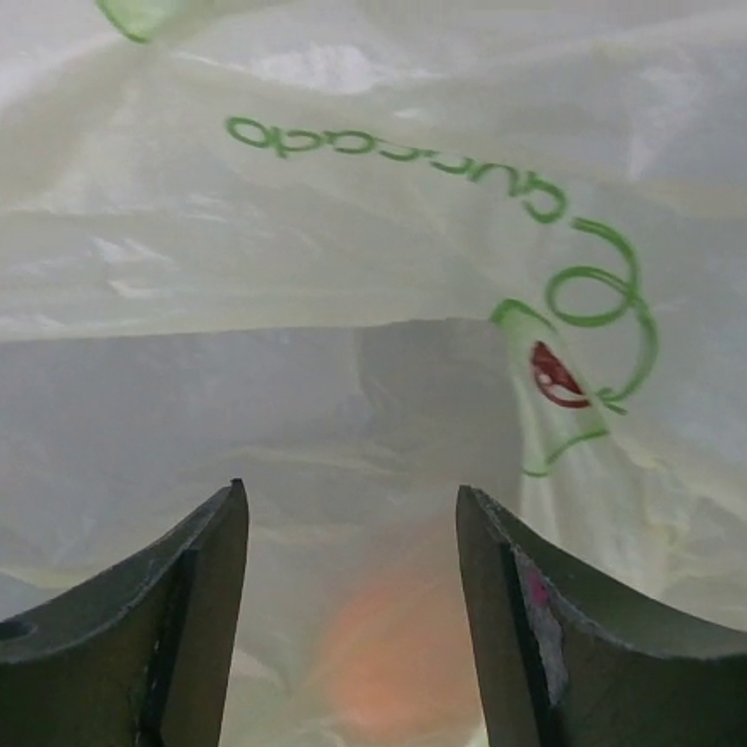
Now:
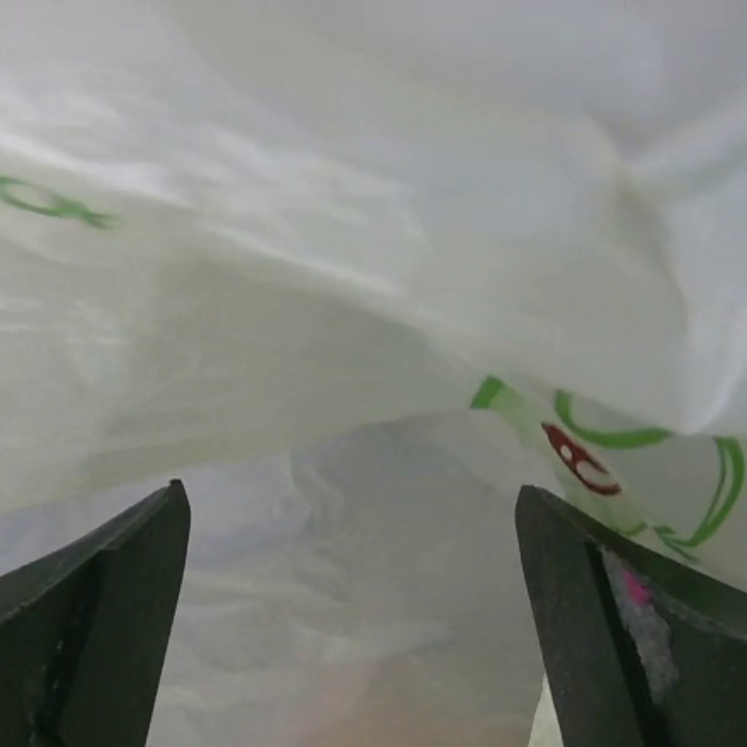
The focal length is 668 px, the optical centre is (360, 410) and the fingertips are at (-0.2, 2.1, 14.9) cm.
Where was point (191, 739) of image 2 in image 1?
[276, 566]
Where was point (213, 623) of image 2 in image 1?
[293, 483]
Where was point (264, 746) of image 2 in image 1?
[335, 571]
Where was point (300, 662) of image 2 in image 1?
[360, 513]
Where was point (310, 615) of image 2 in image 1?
[370, 480]
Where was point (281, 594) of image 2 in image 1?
[348, 466]
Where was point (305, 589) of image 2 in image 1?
[367, 464]
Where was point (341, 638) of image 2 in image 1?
[394, 495]
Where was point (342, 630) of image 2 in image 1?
[395, 489]
